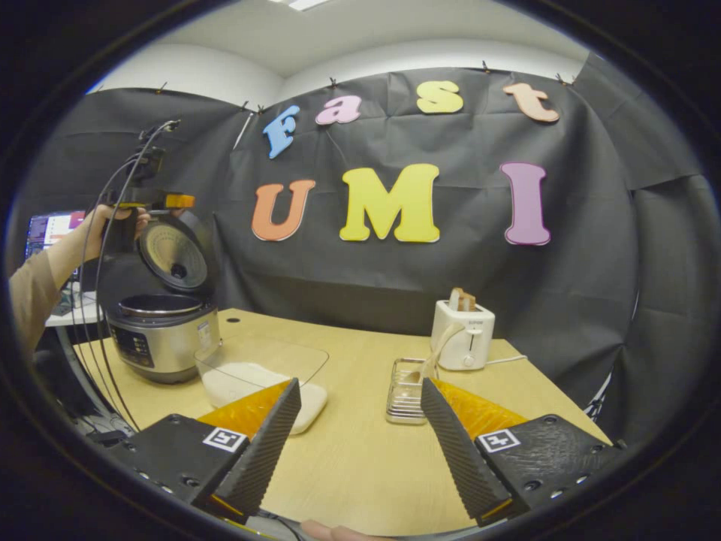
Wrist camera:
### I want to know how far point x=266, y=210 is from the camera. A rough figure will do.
104 centimeters

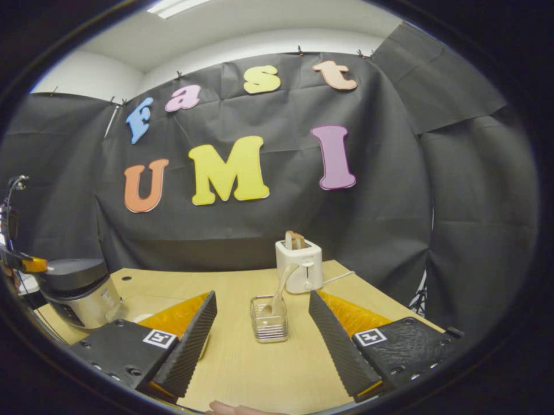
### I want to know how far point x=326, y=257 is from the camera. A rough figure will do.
80 centimeters

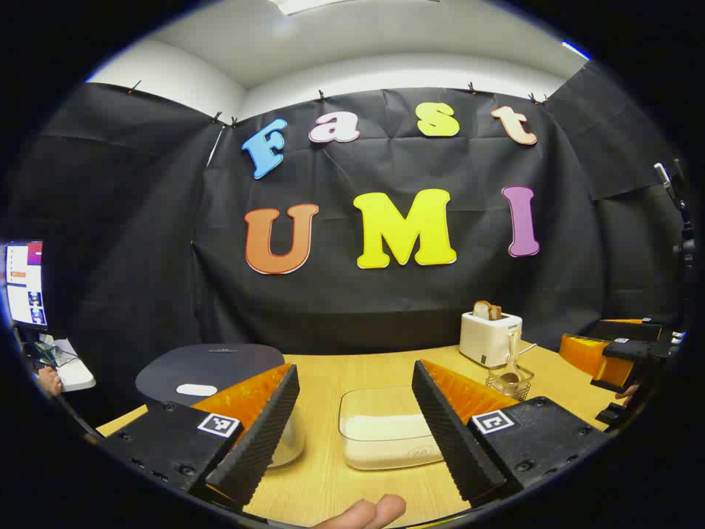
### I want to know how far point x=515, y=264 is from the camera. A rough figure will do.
67 centimeters

